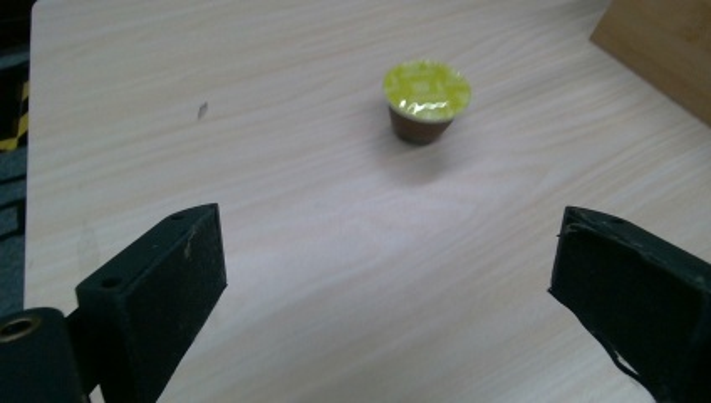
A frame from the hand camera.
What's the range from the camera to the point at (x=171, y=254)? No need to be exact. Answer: The point at (x=171, y=254) sits about 7 cm away.
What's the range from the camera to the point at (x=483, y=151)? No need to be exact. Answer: The point at (x=483, y=151) sits about 24 cm away.
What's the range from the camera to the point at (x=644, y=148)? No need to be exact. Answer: The point at (x=644, y=148) sits about 24 cm away.
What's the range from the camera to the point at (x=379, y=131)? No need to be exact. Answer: The point at (x=379, y=131) sits about 25 cm away.
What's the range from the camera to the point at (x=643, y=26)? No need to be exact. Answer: The point at (x=643, y=26) sits about 27 cm away.
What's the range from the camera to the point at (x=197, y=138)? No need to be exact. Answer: The point at (x=197, y=138) sits about 24 cm away.
